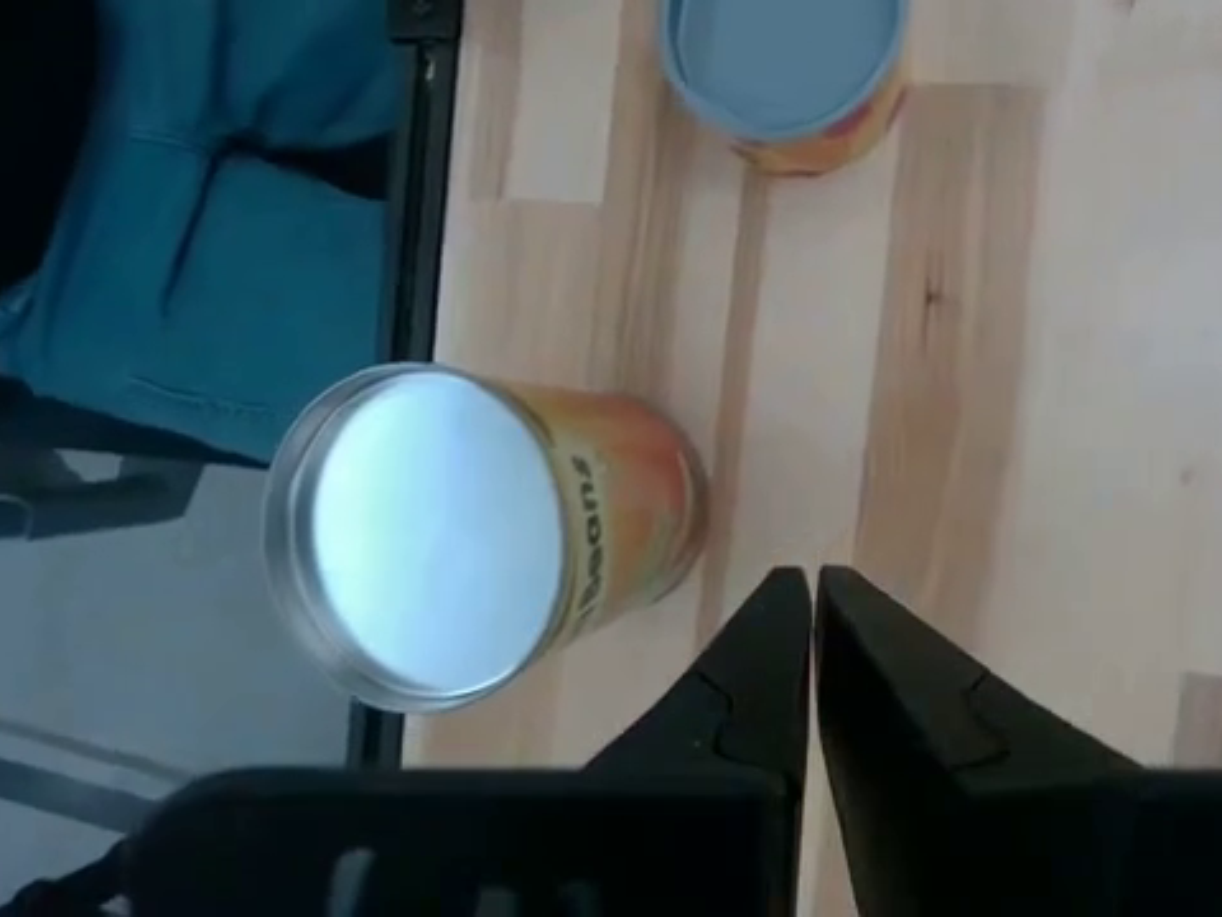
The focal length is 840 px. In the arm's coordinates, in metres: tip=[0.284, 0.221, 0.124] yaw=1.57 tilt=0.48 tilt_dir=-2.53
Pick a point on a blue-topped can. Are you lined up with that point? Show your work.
Blue-topped can: pixel (785, 77)
Where the gripper would land: (911, 546)
Error right in the image ~ -0.027 m
Error up in the image ~ 0.121 m
Image right, in the arm's axes = (cos(yaw), sin(yaw)) = (cos(1.57), sin(1.57)) = (0.001, 1.000)
Image up, in the arm's axes = (-sin(yaw), cos(yaw)) = (-1.000, 0.001)
Move = error right * image right + error up * image up = -0.027 * (0.001, 1.000) + 0.121 * (-1.000, 0.001) = (-0.121, -0.027) m
Goal = tip + move = (0.284, 0.221) + (-0.121, -0.027) = (0.163, 0.194) m
Length of the move = sqrt((-0.121)**2 + (-0.027)**2) = 0.124 m
Lined up (within 0.02 m)? 0.124 >= 0.02, so no
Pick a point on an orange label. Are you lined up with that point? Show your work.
Orange label: pixel (635, 495)
Where the gripper would land: (911, 546)
Error right in the image ~ -0.056 m
Error up in the image ~ 0.014 m
Image right, in the arm's axes = (cos(yaw), sin(yaw)) = (cos(1.57), sin(1.57)) = (0.001, 1.000)
Image up, in the arm's axes = (-sin(yaw), cos(yaw)) = (-1.000, 0.001)
Move = error right * image right + error up * image up = -0.056 * (0.001, 1.000) + 0.014 * (-1.000, 0.001) = (-0.014, -0.056) m
Goal = tip + move = (0.284, 0.221) + (-0.014, -0.056) = (0.270, 0.165) m
Length of the move = sqrt((-0.014)**2 + (-0.056)**2) = 0.058 m
Lined up (within 0.02 m)? 0.058 >= 0.02, so no
